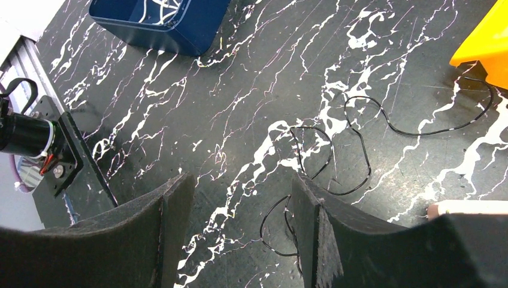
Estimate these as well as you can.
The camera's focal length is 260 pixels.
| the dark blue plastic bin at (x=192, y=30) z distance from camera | 0.293 metres |
